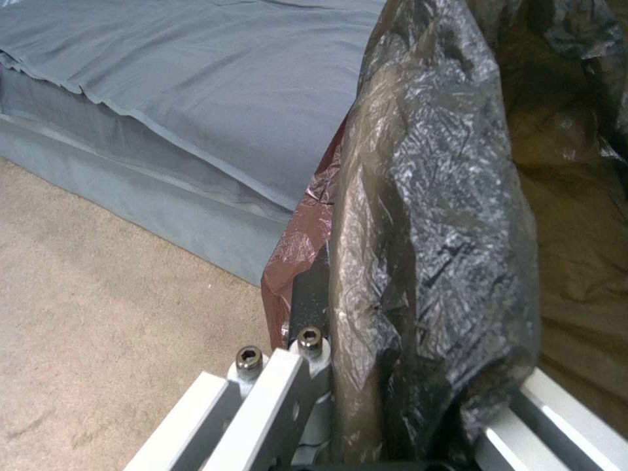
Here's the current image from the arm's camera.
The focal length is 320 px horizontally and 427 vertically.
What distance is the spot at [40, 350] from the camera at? 59 cm
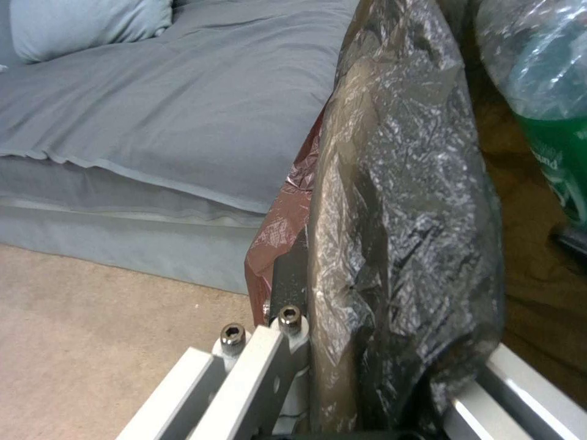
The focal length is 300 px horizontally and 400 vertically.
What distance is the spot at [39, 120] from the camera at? 61 cm
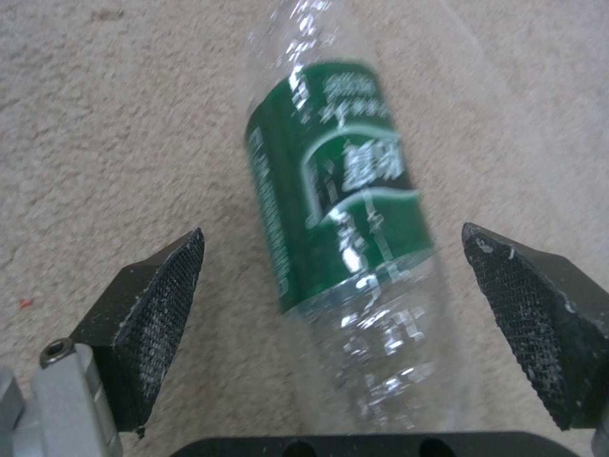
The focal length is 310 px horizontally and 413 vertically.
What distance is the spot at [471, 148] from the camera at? 21 cm
